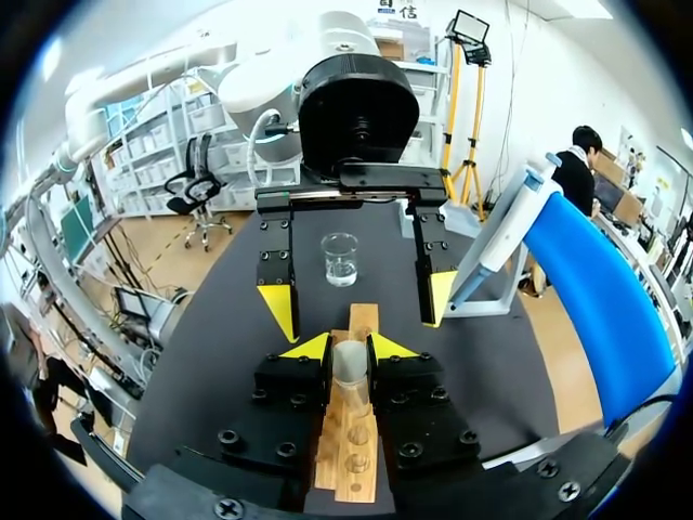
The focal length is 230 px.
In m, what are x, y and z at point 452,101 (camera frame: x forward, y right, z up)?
(1.222, 0.705, 1.057)

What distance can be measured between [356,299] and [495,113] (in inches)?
95.04

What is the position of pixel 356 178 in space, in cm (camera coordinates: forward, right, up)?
(14.2, 0.4, 4.8)

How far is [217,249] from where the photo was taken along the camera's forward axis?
5.768ft

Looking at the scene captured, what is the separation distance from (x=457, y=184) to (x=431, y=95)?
1.00 metres

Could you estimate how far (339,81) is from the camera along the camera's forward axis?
0.08 meters

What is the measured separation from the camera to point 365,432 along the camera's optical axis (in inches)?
6.50

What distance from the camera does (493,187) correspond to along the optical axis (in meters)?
2.14

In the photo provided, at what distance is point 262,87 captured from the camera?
0.20m

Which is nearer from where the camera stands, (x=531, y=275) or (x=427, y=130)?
(x=531, y=275)

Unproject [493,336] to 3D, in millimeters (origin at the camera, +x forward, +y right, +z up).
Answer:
(320, 245, -144)

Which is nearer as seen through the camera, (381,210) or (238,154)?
(381,210)

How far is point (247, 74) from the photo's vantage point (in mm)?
194

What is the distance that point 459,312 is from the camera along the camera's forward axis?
1.165ft

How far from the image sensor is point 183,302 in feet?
4.22

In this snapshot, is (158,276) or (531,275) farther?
(158,276)

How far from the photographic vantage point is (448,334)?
1.102ft

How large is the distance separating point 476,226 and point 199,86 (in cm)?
242.7

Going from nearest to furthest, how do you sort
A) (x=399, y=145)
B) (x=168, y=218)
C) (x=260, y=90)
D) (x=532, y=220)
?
(x=399, y=145) < (x=532, y=220) < (x=260, y=90) < (x=168, y=218)

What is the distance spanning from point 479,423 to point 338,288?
0.34m

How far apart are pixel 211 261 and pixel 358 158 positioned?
1.89 m

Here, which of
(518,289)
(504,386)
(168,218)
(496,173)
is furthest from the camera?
(168,218)

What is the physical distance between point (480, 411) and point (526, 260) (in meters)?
1.88
